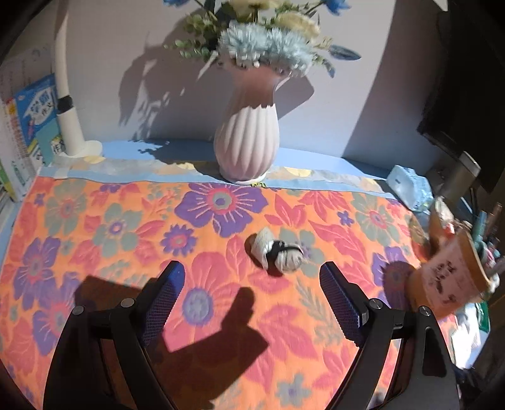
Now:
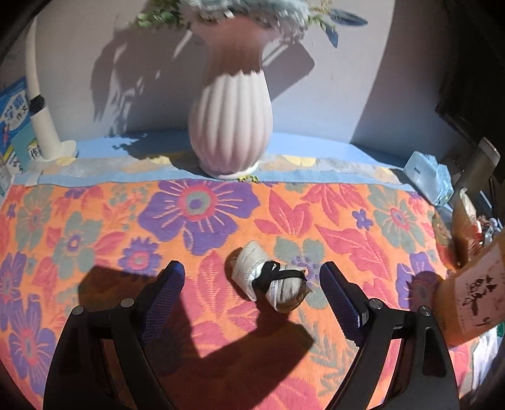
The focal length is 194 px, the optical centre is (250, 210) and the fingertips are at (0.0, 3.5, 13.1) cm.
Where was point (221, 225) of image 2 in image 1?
[240, 217]
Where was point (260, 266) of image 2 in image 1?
[271, 243]
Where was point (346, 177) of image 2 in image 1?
[334, 185]
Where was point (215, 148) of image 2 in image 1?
[237, 161]
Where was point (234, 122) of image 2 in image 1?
[252, 142]
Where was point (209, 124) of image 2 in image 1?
[234, 143]
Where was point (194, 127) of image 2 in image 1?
[221, 144]
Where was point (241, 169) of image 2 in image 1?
[253, 177]
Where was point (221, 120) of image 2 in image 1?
[243, 140]
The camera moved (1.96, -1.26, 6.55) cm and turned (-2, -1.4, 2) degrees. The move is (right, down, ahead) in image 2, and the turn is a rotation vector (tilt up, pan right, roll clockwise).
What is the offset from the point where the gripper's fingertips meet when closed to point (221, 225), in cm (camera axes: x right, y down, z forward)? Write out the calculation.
Match in image 1: (240, 217)
Lens distortion: small
Corrected for the turn = (240, 217) rotated by (2, 1.4, -2) degrees = (245, 210)
Parallax in x = 245 - 221 = 24 px
Pixels from centre = 245 - 250 = -5 px
Depth = (focal length × move right - pixels from centre × move ahead) / parallax = (194 × 1.96 - (-5) × 6.55) / 24 = (380.24 - (-32.75)) / 24 = 412.99 / 24 = 17.2 cm
Right of the camera = (x - centre x) × depth / focal length = (221 - 250) × 17.2 / 194 = -2.6 cm
Down from the camera = (y - centre y) × depth / focal length = (225 - 210) × 17.2 / 194 = 1.3 cm
Offset = (right, down, depth) - fingertips = (-2.6, 1.3, 17.2) - (0.0, 3.5, 13.1) = (-2.6, -2.2, 4.1) cm
Between the fingers? no
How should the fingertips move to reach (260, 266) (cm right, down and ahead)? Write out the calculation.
Match in image 1: (271, 243)
Lens distortion: small
Corrected for the turn = (271, 243) rotated by (2, 1.4, -2) degrees = (277, 235)
Parallax in y = 235 - 266 = -31 px
Pixels from centre = 235 - 210 = 25 px
Depth = (focal length × move down - pixels from centre × move ahead) / parallax = (194 × (-1.26) - 25 × 6.55) / (-31) = (-244.44 - 163.75) / (-31) = -408.19 / (-31) = 13.2 cm
Right of the camera = (x - centre x) × depth / focal length = (260 - 250) × 13.2 / 194 = 0.7 cm
Down from the camera = (y - centre y) × depth / focal length = (266 - 210) × 13.2 / 194 = 3.8 cm
Offset = (right, down, depth) - fingertips = (0.7, 3.8, 13.2) - (0.0, 3.5, 13.1) = (0.7, 0.3, 0.1) cm
Between the fingers? yes
